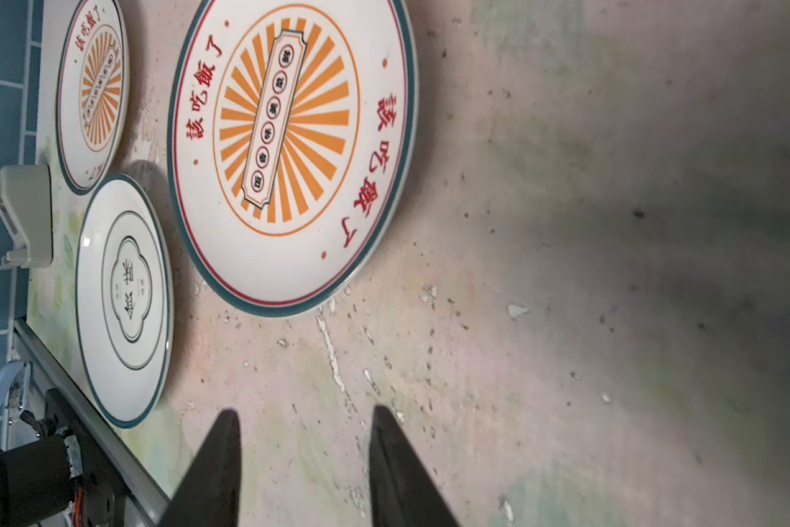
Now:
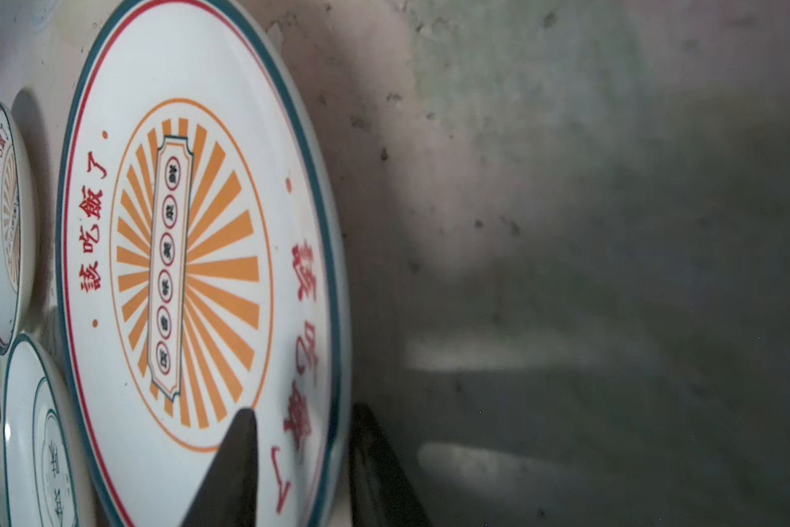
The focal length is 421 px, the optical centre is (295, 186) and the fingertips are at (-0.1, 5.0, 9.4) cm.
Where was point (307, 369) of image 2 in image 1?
[379, 166]
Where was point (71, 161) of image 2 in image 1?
[194, 39]
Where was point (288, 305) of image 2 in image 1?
[369, 136]
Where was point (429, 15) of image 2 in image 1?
out of view
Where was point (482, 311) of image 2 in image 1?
[483, 137]
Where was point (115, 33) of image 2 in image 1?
out of view
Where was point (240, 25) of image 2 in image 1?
out of view
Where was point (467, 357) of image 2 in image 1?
[470, 161]
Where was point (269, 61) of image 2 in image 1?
out of view
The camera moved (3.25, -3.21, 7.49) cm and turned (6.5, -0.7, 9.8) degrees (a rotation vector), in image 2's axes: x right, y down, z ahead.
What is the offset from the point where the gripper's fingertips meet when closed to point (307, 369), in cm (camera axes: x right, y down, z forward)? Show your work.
Same point in image 1: (379, 166)
Lens distortion: small, but non-square pixels can throw off triangulation
Depth by eye ≈ 9.3 cm
Right of the camera ≈ 0.3 cm
Down from the camera ≈ 3.8 cm
Offset = (right, down, depth) − fingertips = (0.3, 3.8, 9.3) − (-0.1, 5.0, 9.4) = (0.4, -1.2, -0.1) cm
If I closed now, would that point be between the fingertips? maybe
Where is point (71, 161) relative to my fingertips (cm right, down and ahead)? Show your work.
Same point in image 1: (194, 39)
Lens distortion: small
Without the rotation = (194, 39) rotated by (-6.5, 0.7, -9.8) degrees = (184, 109)
Parallax in x = 184 − 71 = 113 px
Pixels from centre = 184 − 295 = -111 px
Depth = (focal length × move right − pixels from centre × move ahead) / parallax = (421 × 3.25 − (-111) × 7.49) / 113 = (1368.25 − (-831.39)) / 113 = 2199.64 / 113 = 19.5 cm
Right of the camera = (x − centre x) × depth / focal length = (71 − 295) × 19.5 / 421 = -10.4 cm
Down from the camera = (y − centre y) × depth / focal length = (161 − 186) × 19.5 / 421 = -1.2 cm
Offset = (right, down, depth) − fingertips = (-10.4, -1.2, 19.5) − (-0.1, 5.0, 9.4) = (-10.3, -6.2, 10.1) cm
If I closed now, would that point be between the fingertips? no
